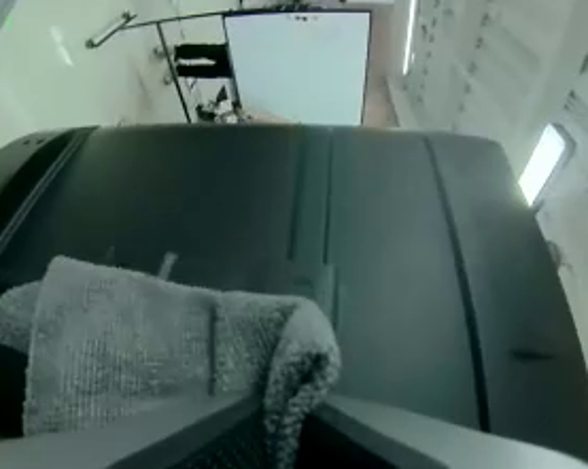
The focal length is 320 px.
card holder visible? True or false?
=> false
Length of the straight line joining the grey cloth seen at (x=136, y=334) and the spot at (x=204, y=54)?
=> The grey cloth seen at (x=136, y=334) and the spot at (x=204, y=54) are 2536 millimetres apart.
